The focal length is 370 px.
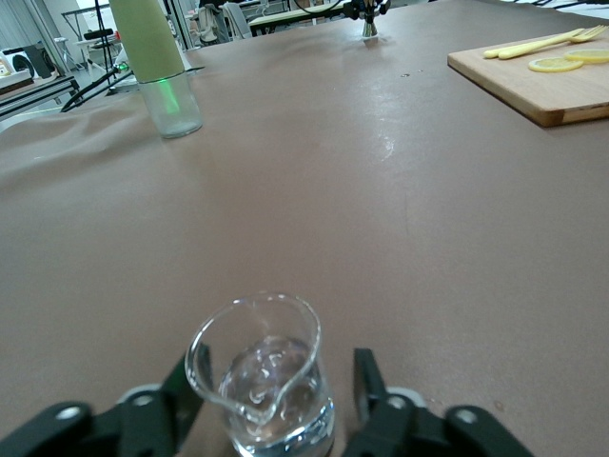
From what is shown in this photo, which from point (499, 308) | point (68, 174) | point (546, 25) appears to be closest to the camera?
point (499, 308)

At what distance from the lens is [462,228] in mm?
253

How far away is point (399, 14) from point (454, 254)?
54.08 inches

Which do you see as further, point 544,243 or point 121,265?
point 121,265

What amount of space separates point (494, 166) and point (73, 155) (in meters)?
0.582

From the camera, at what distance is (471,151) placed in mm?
346

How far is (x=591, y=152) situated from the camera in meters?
0.306

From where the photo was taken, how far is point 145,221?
0.344 metres

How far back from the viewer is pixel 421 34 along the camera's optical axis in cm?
91.7

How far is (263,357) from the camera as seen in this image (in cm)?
15.5

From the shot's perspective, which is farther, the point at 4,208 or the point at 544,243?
the point at 4,208

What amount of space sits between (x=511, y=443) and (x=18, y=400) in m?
0.236

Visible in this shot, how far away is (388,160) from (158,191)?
24.4cm

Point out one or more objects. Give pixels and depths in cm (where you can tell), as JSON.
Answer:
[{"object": "tiny clear glass cup", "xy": [265, 380]}, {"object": "tall green-sleeved bottle", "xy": [157, 58], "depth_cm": 50.2}]

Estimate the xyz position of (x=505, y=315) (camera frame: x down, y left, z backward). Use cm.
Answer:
(4.4, -10.3, -18.9)

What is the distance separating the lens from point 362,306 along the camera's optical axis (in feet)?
0.694

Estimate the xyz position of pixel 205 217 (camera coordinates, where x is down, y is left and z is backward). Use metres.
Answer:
(-0.011, 0.091, -0.331)

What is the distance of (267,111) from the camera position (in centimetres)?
58.1
